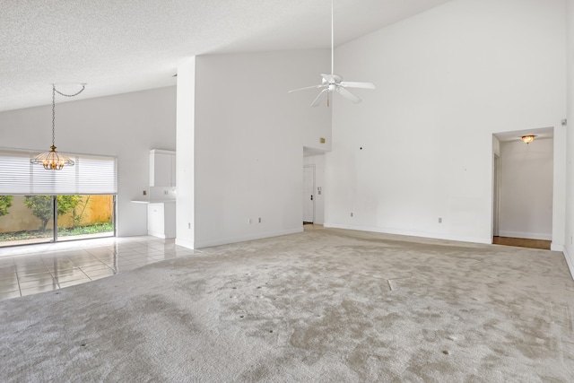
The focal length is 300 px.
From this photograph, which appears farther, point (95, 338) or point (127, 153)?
point (127, 153)

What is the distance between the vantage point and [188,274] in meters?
3.80

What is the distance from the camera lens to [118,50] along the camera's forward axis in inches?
148

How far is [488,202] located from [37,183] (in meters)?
8.87

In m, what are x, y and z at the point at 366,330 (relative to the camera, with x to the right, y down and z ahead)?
(0.62, 1.09, 2.33)

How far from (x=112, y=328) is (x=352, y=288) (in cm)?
232

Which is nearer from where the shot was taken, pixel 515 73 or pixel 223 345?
pixel 223 345

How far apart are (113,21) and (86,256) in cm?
370

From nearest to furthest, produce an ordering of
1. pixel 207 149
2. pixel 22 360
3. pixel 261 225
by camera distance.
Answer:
pixel 22 360 → pixel 207 149 → pixel 261 225

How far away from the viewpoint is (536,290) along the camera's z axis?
3.28m

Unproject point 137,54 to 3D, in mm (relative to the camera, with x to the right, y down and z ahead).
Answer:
(-2081, -1913, 4141)

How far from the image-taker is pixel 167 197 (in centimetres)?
749

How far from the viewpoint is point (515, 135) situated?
619 cm

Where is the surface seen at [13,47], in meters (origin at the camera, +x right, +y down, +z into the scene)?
(-2.64, -1.40, 2.87)

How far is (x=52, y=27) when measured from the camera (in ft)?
8.99

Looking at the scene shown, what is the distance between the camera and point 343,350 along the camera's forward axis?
2035mm

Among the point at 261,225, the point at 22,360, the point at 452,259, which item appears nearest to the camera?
the point at 22,360

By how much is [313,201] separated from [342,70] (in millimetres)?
3998

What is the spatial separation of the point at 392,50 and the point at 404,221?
424 centimetres

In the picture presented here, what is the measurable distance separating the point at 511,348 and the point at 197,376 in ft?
6.93

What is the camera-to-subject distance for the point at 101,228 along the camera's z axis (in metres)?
6.77

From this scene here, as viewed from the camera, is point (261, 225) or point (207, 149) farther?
point (261, 225)

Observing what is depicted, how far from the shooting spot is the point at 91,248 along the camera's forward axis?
5.54 m
